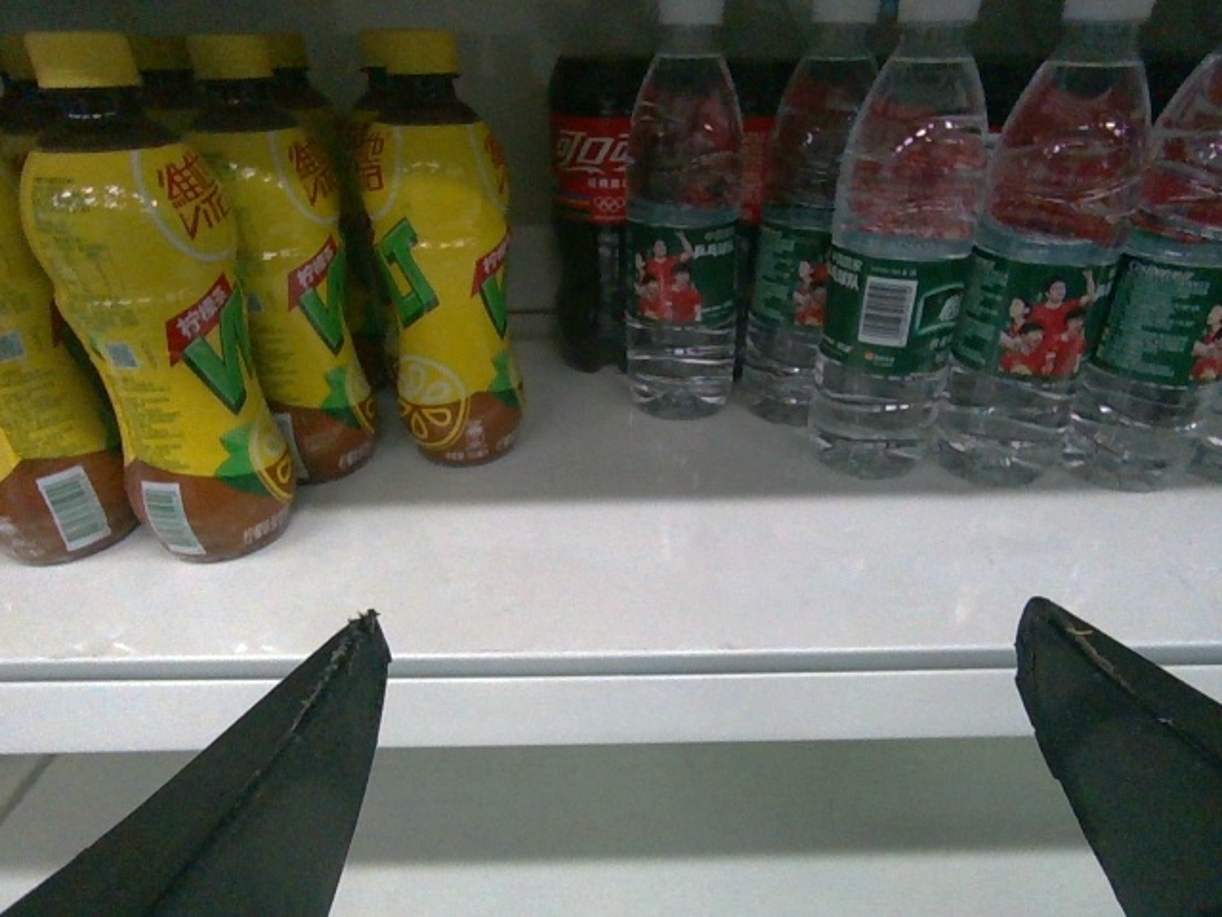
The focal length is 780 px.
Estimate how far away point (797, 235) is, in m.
0.401
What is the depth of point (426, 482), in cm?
39.8
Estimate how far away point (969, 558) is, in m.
0.347
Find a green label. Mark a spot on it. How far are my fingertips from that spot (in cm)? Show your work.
Where the fingertips would meet: pixel (696, 648), depth: about 10.0 cm
Green label: pixel (892, 310), depth: about 35.5 cm
Forward = object depth - fingertip depth = 35.5 - 10.0 = 25.5 cm
Right of the fingertips: about 11.2 cm
Down from the fingertips: about -9.8 cm
Total distance = sqrt(forward^2 + right^2 + down^2) = sqrt(25.5^2 + 11.2^2 + (-9.8)^2) = 29.5 cm
